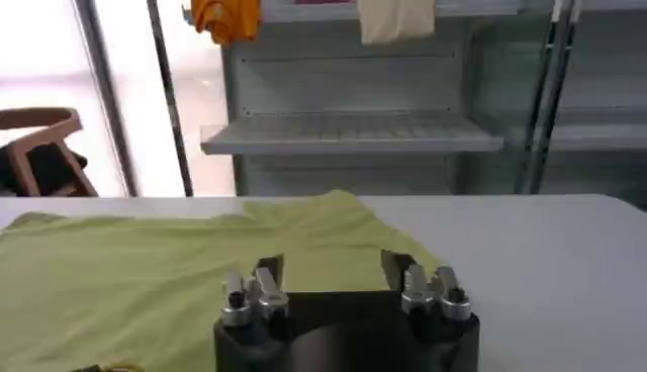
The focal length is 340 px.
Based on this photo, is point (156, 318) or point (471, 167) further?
point (471, 167)

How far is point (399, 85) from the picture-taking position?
4.236 ft

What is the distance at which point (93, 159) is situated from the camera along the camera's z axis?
1.776 metres

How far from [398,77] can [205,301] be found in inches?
46.78

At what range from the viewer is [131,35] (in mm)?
1499

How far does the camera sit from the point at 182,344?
245mm

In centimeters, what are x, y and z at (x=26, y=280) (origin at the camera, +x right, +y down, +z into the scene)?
(-29.1, 8.5, 32.1)

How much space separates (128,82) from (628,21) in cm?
203.5

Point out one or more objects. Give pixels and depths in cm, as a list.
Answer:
- fabric [153,274]: 32.5 cm

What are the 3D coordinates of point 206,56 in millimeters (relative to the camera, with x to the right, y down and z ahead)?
(-539, -609, 1489)

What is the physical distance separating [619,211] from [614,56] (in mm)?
1145

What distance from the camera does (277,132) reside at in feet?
3.609

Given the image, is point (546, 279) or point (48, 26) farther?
point (48, 26)

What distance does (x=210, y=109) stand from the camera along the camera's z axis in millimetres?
1589

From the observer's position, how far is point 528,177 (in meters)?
0.917

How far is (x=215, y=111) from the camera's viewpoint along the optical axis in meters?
1.588

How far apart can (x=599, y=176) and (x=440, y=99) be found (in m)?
0.719

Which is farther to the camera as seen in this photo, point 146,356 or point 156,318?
point 156,318
